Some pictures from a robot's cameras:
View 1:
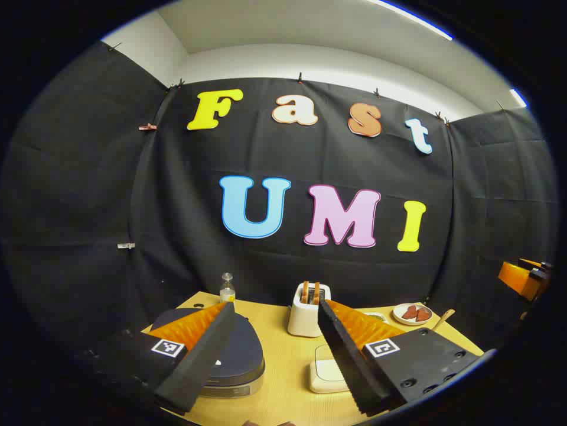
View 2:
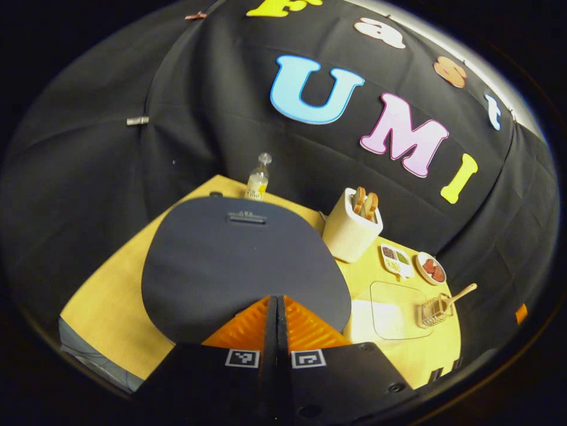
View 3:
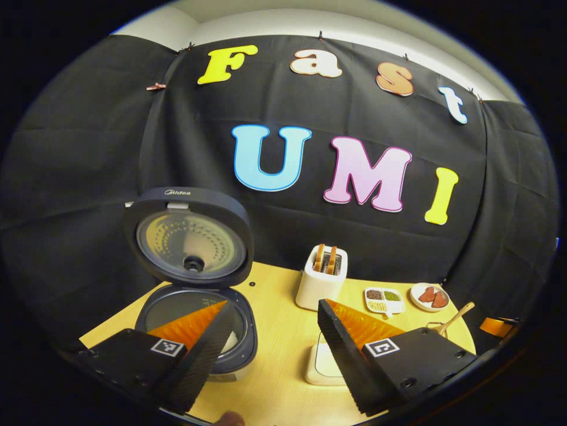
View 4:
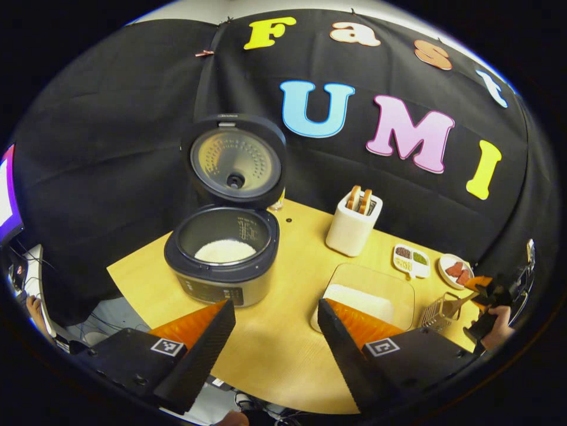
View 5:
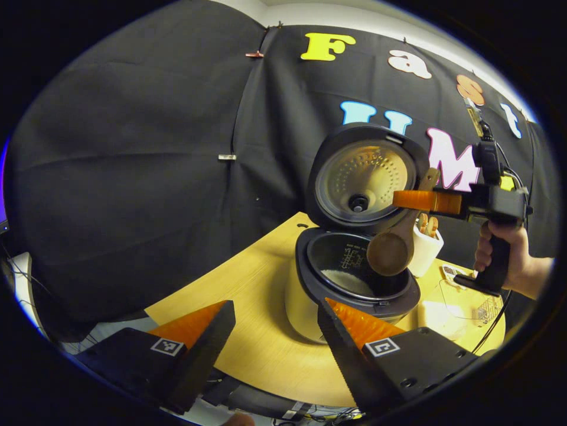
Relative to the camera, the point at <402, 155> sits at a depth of 27.2 centimeters.
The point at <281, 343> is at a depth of 26.3 centimeters.
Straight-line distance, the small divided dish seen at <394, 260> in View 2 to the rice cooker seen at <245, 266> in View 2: 62.1 centimeters.
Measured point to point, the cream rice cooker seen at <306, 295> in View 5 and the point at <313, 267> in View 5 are 5.1 centimeters apart.
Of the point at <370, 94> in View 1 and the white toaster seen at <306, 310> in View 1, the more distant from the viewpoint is the point at <370, 94> in View 1.
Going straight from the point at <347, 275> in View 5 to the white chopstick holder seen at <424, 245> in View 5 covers 29.5 centimeters.
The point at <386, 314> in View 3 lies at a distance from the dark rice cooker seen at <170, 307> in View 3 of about 62.4 centimeters.
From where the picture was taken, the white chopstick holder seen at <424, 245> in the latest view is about 46.2 centimeters away.
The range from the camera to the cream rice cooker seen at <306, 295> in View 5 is 23.0 centimeters.
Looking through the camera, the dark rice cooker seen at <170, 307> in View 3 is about 30.0 centimeters away.
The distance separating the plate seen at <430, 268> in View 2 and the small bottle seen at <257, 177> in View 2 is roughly 81.9 centimeters.
